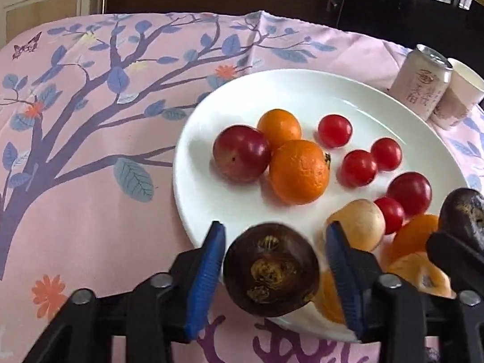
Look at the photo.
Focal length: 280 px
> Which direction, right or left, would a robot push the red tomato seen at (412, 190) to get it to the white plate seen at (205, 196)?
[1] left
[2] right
[1] left
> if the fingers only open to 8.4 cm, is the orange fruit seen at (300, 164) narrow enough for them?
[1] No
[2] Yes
[2] Yes
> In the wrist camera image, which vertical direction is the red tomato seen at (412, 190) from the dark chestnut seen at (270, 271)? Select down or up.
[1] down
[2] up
[2] up
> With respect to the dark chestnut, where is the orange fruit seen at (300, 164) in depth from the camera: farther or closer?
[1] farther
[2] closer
[1] farther
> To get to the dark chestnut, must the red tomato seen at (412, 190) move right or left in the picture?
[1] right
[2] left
[2] left
